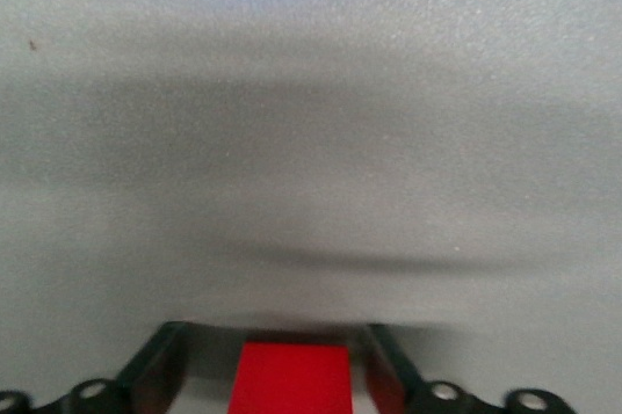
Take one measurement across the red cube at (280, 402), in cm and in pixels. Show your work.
Physical size ~ 3.4 cm
Endpoints: (229, 402), (352, 402)
Apparent size = 352 - 229 = 123 px
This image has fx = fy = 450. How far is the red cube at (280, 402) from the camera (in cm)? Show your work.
Distance = focal length * physical size / apparent size = 450 * 3.4 / 123 = 12.4 cm
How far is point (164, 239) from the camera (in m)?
0.137
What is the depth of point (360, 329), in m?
0.146
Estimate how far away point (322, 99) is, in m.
0.123
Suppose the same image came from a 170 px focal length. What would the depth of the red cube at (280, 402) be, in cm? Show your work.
Distance = focal length * physical size / apparent size = 170 * 3.4 / 123 = 4.7 cm
